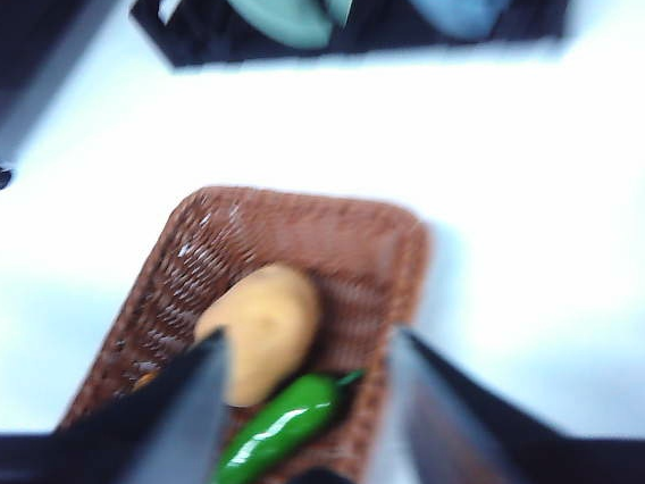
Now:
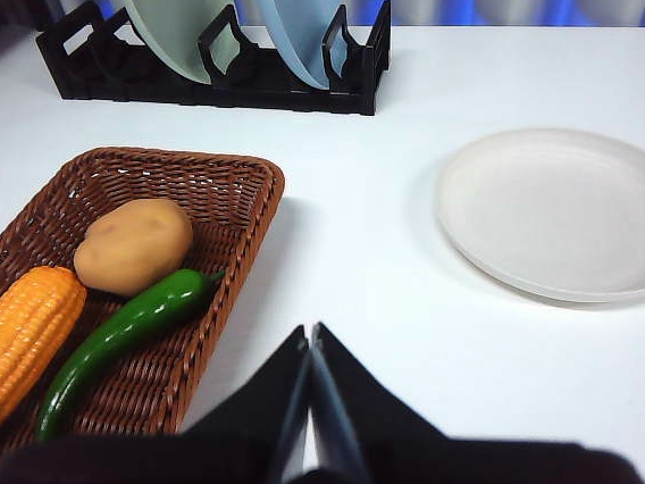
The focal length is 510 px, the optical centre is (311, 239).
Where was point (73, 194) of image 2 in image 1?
[184, 250]
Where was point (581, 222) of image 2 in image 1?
out of view
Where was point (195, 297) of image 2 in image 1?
[326, 422]
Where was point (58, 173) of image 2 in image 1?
[164, 229]
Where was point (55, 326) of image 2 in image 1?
hidden
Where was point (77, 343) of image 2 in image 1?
hidden
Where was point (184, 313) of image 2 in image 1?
[315, 439]
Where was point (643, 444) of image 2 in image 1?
out of view
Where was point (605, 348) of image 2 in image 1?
out of view
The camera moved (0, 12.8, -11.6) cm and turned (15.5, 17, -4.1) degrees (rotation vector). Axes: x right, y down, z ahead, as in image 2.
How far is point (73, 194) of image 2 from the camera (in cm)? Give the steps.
In image 1: (184, 250)
Lens distortion: small
Corrected for the turn = (184, 250) rotated by (-15.5, -17, 4.1) degrees = (-13, 388)
Shift in y = 388 - 194 = 194 px
Pixels from centre = 388 - 239 = 149 px
Depth = (focal length * move down - pixels from centre * move ahead) / shift = (510 * 12.8 - 149 * (-11.6)) / 194 = (6528 - (-1728.4)) / 194 = 8256.4 / 194 = 42.6 cm
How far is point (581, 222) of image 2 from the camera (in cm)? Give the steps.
In image 1: out of view, so can't triangulate
Depth by eye ~ 41.9 cm
